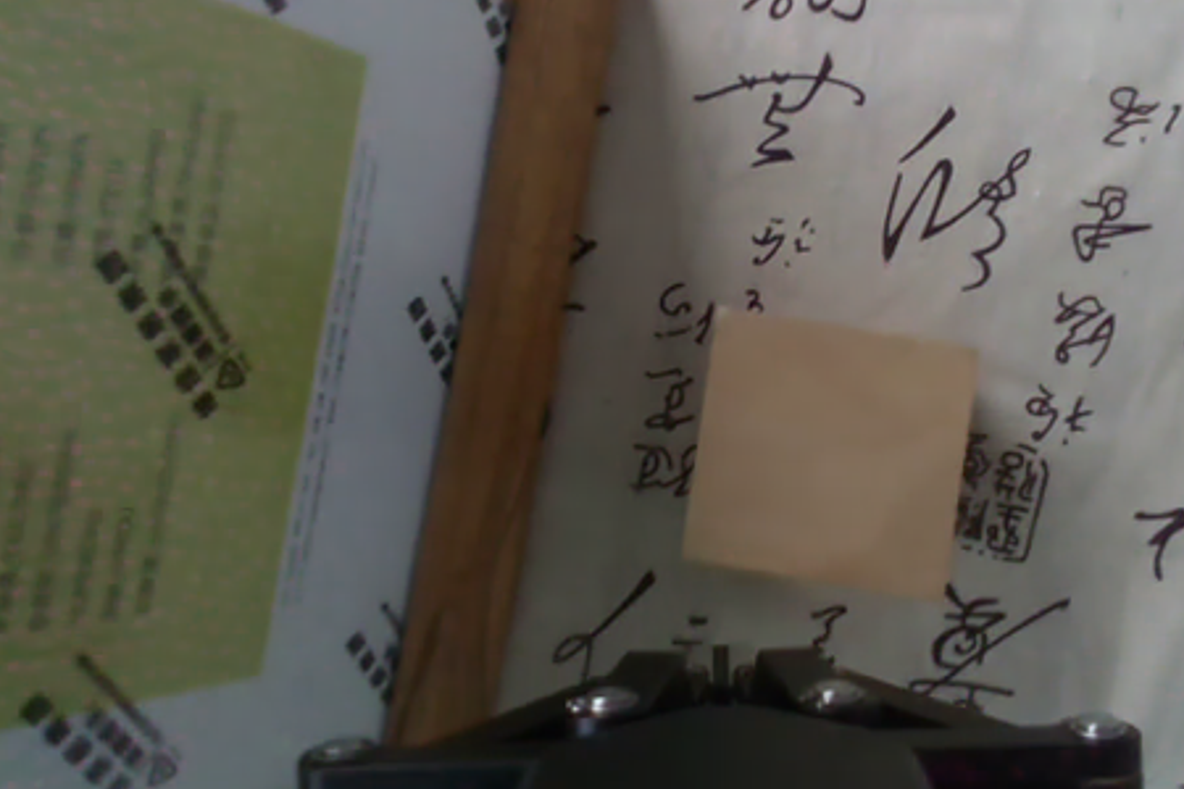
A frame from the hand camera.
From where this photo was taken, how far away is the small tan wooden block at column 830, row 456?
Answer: About 11.1 in.
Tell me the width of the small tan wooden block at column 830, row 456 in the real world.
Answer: I'd put it at 2.5 in.
